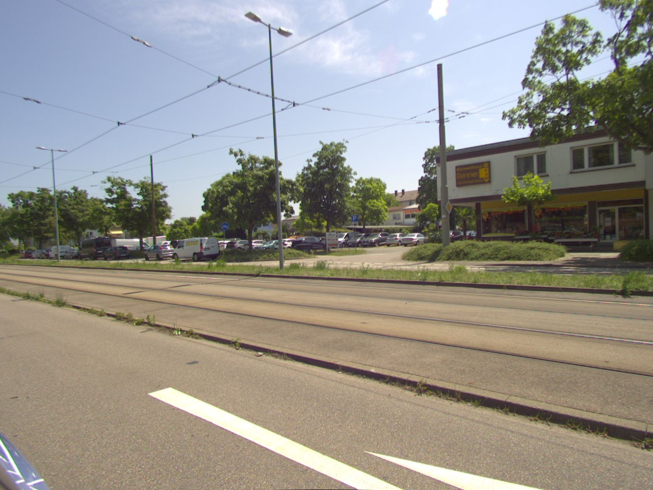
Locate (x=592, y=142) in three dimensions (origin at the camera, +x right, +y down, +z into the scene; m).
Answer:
(15.32, -5.72, 23.48)

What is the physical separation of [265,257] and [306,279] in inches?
636

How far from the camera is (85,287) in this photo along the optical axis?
16.1 meters

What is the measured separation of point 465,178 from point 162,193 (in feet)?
122

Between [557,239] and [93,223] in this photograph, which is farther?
[93,223]

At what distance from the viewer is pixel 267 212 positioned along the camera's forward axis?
3770 cm

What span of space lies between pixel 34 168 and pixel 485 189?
2645 cm

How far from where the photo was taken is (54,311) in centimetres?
1030

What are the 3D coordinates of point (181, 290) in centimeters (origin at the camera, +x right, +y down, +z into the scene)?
(-483, 146, 1350)

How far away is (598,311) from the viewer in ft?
23.4

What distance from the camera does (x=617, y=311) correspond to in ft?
22.8

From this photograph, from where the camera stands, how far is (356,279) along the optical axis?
42.8 ft

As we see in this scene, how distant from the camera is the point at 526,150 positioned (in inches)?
1014

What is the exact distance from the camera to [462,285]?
35.4 ft

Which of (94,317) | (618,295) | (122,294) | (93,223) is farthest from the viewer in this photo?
(93,223)

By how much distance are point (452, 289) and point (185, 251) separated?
2860 cm

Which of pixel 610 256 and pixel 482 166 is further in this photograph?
pixel 482 166

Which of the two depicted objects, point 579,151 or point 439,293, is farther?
point 579,151

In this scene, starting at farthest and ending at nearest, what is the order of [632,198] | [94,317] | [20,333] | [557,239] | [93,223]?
[93,223], [632,198], [557,239], [94,317], [20,333]

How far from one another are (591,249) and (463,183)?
9.17m

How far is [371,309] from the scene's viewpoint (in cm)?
843

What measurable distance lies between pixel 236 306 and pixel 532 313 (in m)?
6.31

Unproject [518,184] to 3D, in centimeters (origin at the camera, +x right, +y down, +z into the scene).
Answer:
(1078, -332, 2295)
